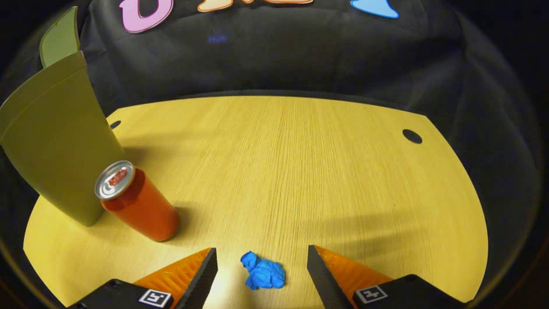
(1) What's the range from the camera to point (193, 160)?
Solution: ~264 mm
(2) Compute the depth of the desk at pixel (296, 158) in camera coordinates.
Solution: ~267 mm
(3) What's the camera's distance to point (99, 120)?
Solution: ~191 mm
